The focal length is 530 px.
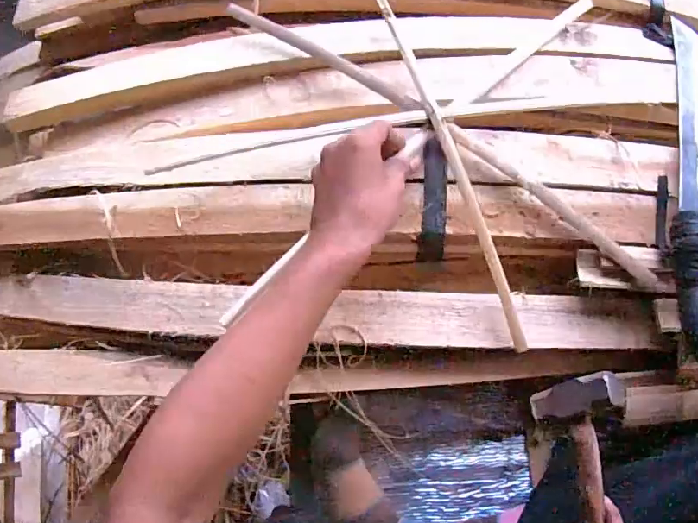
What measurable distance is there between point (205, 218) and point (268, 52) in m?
0.176

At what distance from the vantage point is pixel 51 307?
0.513 meters

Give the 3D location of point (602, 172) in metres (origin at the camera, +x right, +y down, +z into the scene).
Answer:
(0.234, -0.090, 0.454)

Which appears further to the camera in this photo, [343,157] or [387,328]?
[387,328]

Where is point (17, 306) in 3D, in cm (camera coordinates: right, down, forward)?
(-38.0, 3.7, 52.0)

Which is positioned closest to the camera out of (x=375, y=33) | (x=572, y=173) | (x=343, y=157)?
(x=343, y=157)

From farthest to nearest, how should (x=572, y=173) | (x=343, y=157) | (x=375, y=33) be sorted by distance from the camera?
(x=375, y=33) → (x=572, y=173) → (x=343, y=157)

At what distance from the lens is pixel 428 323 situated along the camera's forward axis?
47.0cm

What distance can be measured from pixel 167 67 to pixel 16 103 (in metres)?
0.203

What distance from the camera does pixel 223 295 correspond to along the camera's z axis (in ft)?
1.644

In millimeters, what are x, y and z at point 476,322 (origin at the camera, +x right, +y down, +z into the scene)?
(115, 54, 466)

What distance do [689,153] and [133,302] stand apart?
22.39 inches

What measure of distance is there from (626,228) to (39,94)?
2.098ft

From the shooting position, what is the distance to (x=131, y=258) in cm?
50.9

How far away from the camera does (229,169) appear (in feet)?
1.604

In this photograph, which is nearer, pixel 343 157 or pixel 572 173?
pixel 343 157

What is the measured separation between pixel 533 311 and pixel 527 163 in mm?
137

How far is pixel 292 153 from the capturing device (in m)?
0.488

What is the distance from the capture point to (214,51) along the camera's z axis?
1.658ft

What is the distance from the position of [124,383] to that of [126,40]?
413mm

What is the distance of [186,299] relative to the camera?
0.500 metres

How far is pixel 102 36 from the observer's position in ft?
1.938

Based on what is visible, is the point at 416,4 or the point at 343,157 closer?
the point at 343,157
